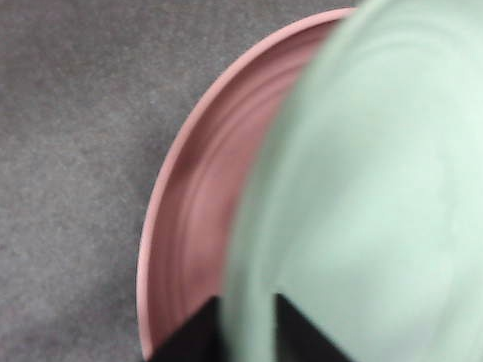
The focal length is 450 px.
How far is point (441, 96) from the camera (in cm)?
14.2
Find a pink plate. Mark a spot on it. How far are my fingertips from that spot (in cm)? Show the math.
Where the fingertips would meet: pixel (249, 311), depth ≈ 12.3 cm
Pink plate: pixel (199, 185), depth ≈ 15.6 cm
Ahead = object depth − fingertip depth = 15.6 − 12.3 = 3.3 cm
Right of the fingertips ≈ -1.7 cm
Down from the fingertips ≈ -3.6 cm
Distance = √(ahead² + right² + down²) = √(3.3² + (-1.7)² + (-3.6)²) = 5.2 cm
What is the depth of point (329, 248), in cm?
13.0
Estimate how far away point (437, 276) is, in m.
0.16
